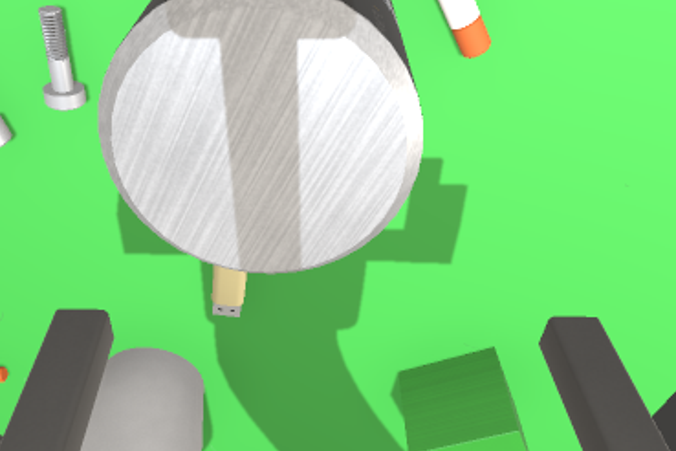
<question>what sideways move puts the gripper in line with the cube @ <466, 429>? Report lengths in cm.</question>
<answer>7.7 to the right</answer>
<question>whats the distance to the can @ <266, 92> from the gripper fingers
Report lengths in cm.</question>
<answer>5.0</answer>
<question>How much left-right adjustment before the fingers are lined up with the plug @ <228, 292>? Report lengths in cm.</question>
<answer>4.0 to the left</answer>
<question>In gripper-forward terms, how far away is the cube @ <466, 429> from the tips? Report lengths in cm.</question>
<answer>8.7</answer>
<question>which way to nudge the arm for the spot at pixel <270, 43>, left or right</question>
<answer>left</answer>
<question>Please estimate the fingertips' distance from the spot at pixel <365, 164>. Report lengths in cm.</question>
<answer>3.7</answer>
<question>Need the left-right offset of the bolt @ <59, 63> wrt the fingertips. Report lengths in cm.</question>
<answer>9.4 to the left</answer>
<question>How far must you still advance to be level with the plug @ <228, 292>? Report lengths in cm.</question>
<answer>13.1</answer>
